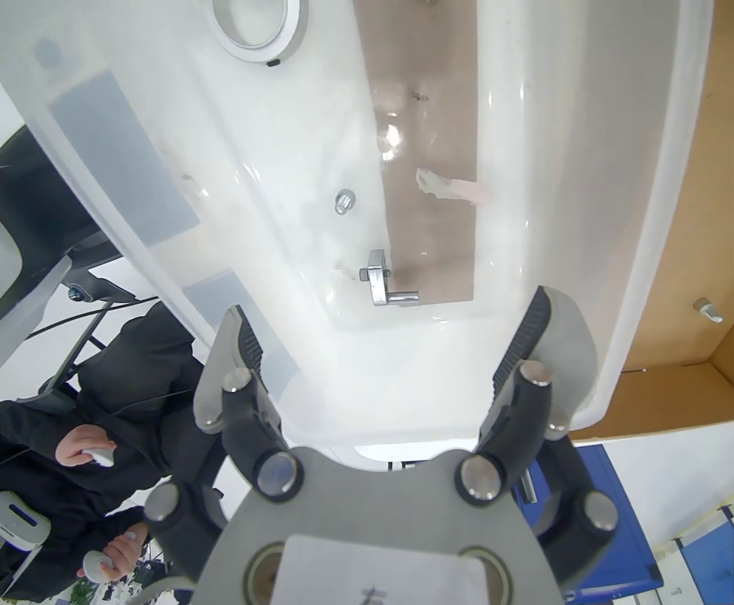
[request] Need depth of the small bolt at (345, 201) from the camera. In centimetres, please.
[reply] 17.4 centimeters
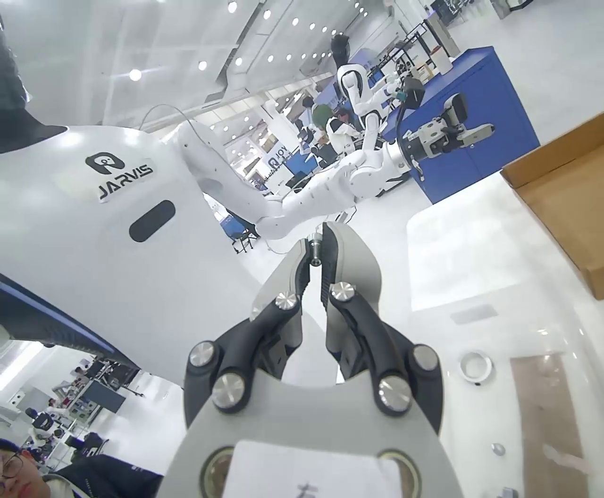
[request] Need depth of the surface at (491, 451) from the camera. In centimetres, please.
[reply] 25.2 centimeters
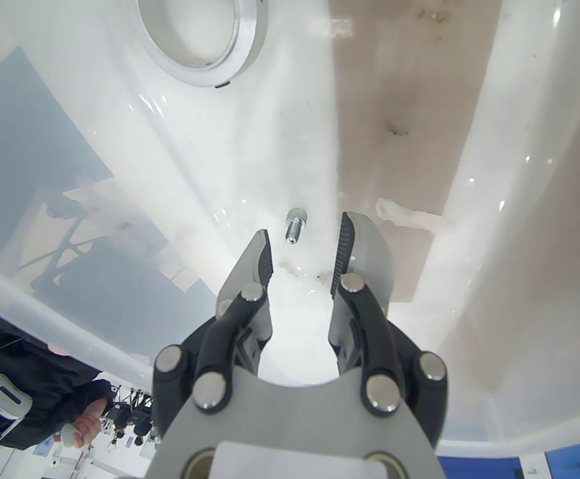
[request] Need depth of the small silver bolt at (292, 225) from the camera. In centimetres, please.
[reply] 13.9 centimeters
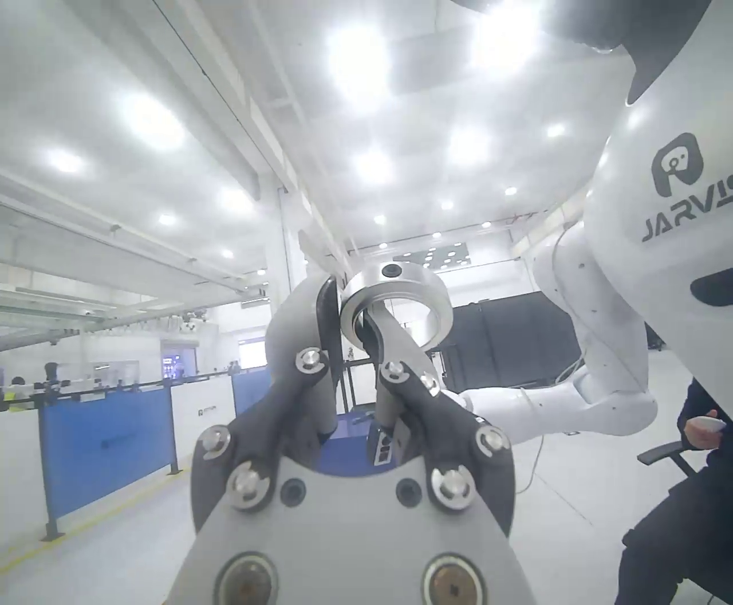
[request] Need depth of the surface at (444, 158) from the camera. In centimetres, please.
[reply] 549.3 centimeters
